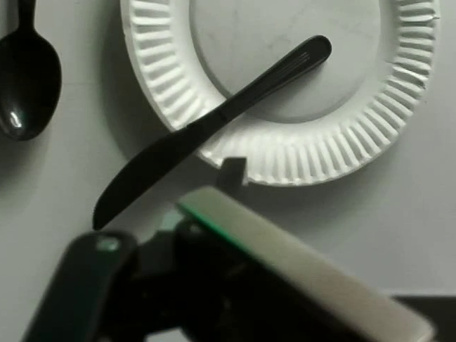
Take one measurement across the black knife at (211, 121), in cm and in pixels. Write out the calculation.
Actual size ≈ 17.8 cm
Endpoints: (93, 210), (325, 37)
Size in pixels = √((325 - 93)² + (210 - 37)²) = 289 px
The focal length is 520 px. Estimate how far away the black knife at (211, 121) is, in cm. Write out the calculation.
Depth = focal length × actual size / size in pixels = 520 × 17.8 / 289 = 32.0 cm
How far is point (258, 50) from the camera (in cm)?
33.1
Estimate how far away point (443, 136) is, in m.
0.396
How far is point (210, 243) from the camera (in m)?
0.105
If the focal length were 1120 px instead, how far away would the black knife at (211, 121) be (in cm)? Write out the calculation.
Depth = focal length × actual size / size in pixels = 1120 × 17.8 / 289 = 69.0 cm
